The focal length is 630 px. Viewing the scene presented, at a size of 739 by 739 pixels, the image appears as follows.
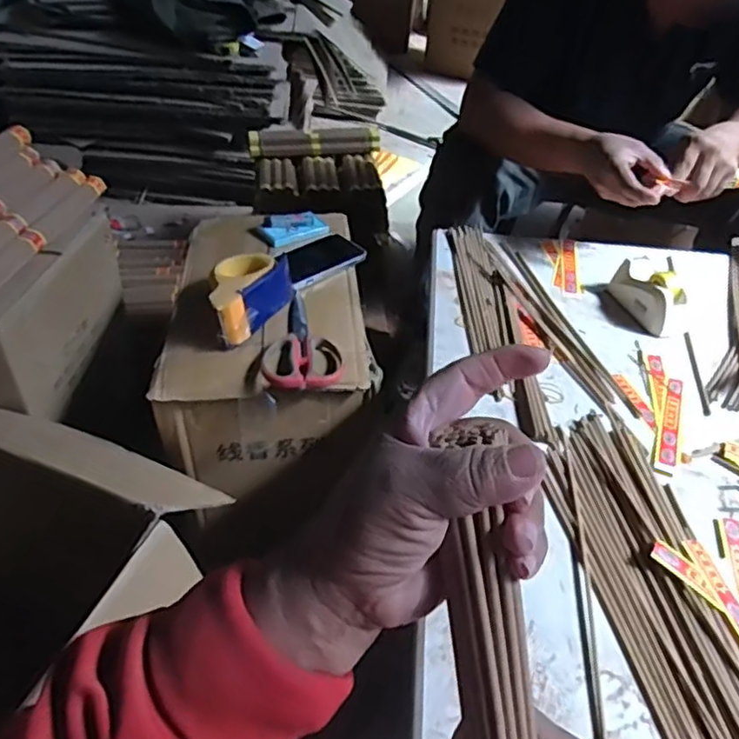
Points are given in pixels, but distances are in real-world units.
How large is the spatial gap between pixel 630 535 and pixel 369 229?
106.0 cm

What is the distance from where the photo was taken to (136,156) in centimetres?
178.2

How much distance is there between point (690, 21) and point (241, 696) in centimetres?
117.3

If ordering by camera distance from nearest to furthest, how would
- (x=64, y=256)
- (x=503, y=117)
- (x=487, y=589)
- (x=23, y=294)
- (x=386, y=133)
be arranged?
(x=487, y=589)
(x=23, y=294)
(x=64, y=256)
(x=503, y=117)
(x=386, y=133)

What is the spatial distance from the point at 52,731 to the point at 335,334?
0.592 m

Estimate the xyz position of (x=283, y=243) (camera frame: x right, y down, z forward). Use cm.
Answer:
(-13.0, -19.3, 96.6)

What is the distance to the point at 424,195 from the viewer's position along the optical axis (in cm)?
116.3

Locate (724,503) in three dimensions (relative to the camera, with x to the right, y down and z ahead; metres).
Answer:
(0.345, 0.130, 0.606)

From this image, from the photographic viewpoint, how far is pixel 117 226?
1.657m

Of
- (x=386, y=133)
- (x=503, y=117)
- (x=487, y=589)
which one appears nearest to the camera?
(x=487, y=589)

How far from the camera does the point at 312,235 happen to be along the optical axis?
0.987 m

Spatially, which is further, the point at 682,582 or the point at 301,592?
the point at 682,582

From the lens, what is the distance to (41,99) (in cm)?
160.7

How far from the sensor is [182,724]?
0.250 meters

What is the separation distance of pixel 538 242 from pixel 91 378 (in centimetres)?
78.1

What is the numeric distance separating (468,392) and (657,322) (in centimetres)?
60.8

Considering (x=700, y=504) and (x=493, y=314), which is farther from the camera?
(x=493, y=314)

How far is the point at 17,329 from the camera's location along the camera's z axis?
79.1cm

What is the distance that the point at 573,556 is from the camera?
0.553 m

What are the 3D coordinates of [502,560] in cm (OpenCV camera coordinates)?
(5.2, 7.5, 24.8)

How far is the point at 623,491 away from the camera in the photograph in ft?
1.991

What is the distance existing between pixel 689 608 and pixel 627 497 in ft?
0.374

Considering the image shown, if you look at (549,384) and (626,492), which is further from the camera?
(549,384)
